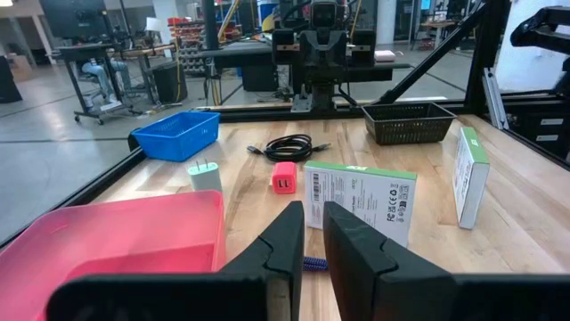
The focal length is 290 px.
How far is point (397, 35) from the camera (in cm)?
400.3
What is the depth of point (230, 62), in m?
1.119
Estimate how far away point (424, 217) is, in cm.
37.8
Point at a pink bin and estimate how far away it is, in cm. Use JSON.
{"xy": [155, 234], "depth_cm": 36.7}
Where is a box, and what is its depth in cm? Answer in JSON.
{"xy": [472, 161], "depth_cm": 30.6}
